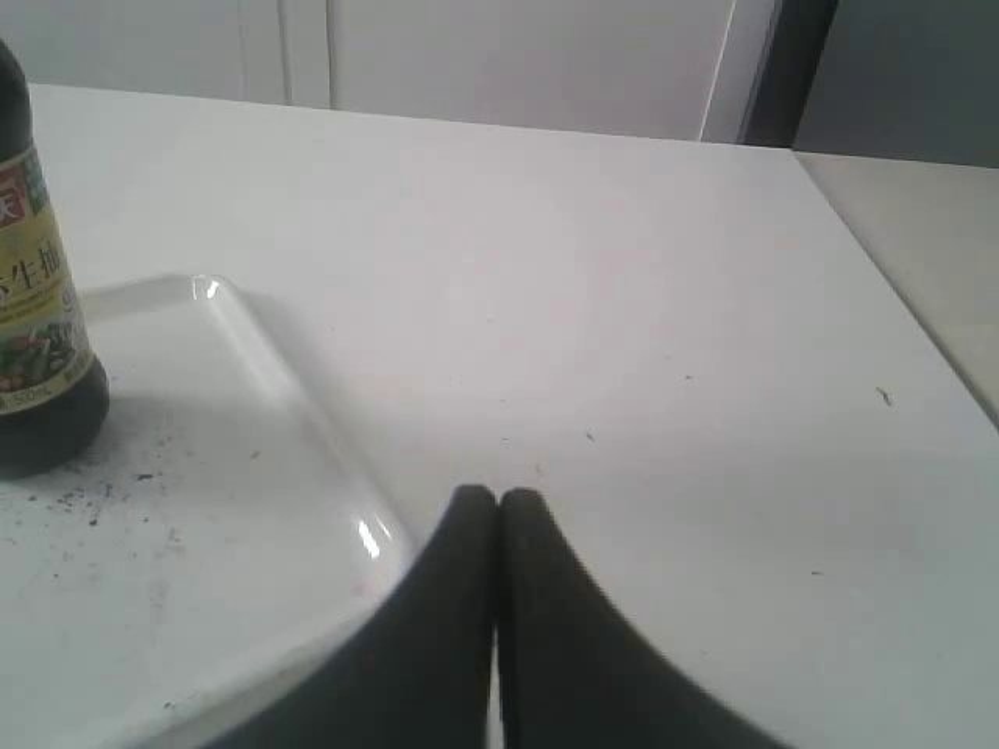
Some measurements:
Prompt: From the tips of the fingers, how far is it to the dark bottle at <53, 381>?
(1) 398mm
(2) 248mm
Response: (2)

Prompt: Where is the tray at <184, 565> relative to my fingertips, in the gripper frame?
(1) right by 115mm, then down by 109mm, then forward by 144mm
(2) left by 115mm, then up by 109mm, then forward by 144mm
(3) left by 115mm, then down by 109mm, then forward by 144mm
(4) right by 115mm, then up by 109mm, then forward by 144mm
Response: (3)

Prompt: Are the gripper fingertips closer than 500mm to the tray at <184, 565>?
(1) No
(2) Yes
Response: (2)

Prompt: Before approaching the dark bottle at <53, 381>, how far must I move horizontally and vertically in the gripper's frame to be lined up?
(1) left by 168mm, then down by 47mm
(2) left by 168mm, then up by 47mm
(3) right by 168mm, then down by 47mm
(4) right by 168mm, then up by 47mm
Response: (1)

